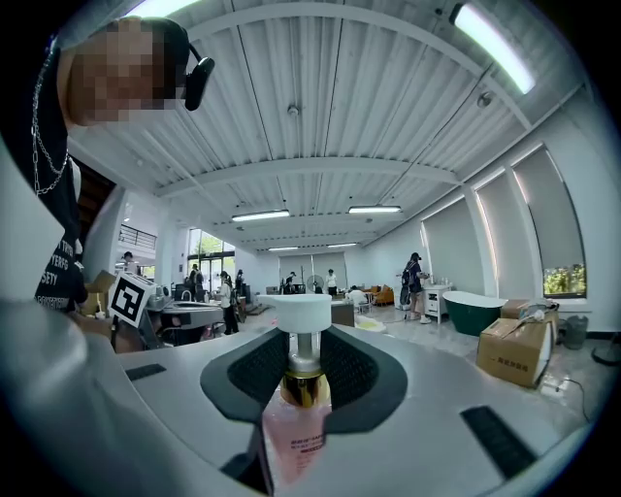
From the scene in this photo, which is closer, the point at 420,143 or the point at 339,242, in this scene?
the point at 420,143

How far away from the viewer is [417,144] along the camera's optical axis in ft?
4.920

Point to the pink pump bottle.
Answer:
(294, 433)

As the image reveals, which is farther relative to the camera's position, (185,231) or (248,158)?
(185,231)

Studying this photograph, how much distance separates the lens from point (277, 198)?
9.185ft

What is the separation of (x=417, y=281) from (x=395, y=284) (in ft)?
5.747

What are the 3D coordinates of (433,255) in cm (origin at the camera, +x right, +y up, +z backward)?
(327.0, -12.1, -313.9)

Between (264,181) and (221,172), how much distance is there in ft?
2.256

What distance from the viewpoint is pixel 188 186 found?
1.754 meters

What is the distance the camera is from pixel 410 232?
389.3 centimetres

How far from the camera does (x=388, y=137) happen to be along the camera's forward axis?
147.4cm

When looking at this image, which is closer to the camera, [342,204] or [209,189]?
[209,189]

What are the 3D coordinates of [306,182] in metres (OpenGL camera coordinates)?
(-0.031, 1.197, -2.391)

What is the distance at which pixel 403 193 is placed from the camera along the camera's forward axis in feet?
9.265

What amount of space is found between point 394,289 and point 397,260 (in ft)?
3.285

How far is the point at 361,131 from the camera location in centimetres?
143.4

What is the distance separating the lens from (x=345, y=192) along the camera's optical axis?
278.8 centimetres

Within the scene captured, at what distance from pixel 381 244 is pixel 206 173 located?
5.582 m
